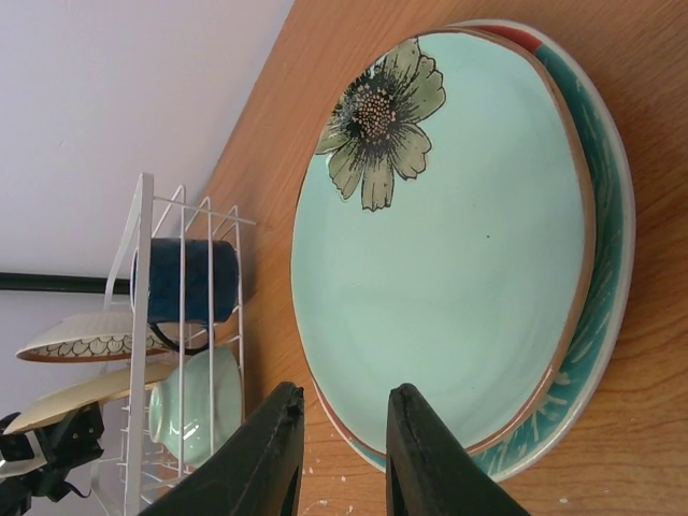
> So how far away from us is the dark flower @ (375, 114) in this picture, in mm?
Roughly 235 millimeters.
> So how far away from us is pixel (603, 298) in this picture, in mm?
Roughly 124 millimeters.
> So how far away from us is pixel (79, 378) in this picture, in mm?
Roughly 860 millimeters.
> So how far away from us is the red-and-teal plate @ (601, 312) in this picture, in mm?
Roughly 124 millimeters.
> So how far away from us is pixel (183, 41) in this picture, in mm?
Roughly 444 millimeters.
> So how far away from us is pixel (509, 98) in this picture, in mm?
Roughly 156 millimeters.
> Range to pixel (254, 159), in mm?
Roughly 481 millimeters.
